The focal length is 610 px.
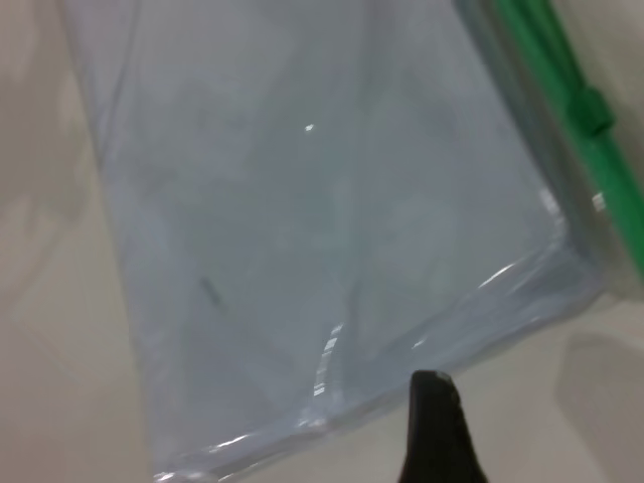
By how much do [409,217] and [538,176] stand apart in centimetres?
4.5

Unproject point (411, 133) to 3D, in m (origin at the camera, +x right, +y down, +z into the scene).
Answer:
(0.033, -0.039, 0.211)

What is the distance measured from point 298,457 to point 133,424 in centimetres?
10.8

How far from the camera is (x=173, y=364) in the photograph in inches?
11.24

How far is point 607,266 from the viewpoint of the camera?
0.554ft

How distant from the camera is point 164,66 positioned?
0.30 m

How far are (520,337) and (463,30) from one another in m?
0.10

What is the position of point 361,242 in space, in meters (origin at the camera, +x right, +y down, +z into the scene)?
(0.016, -0.002, 0.221)

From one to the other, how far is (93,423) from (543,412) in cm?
24.0

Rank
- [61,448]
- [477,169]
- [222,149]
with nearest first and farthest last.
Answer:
[477,169] → [222,149] → [61,448]

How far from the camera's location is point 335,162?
0.759 feet

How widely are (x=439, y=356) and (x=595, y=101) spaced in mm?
90

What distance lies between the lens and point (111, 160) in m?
0.33

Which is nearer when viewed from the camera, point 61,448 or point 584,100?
point 584,100

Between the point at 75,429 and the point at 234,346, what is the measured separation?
0.14 m

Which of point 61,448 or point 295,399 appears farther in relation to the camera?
point 61,448

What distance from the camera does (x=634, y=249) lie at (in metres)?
0.15

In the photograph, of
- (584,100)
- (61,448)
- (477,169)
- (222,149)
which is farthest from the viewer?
(61,448)

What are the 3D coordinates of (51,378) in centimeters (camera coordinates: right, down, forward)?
(-15.3, 7.7, 35.6)

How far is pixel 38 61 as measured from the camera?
0.39m

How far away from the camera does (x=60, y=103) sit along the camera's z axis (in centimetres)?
37.0

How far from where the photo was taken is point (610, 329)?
0.17 m

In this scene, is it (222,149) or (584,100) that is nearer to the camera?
(584,100)
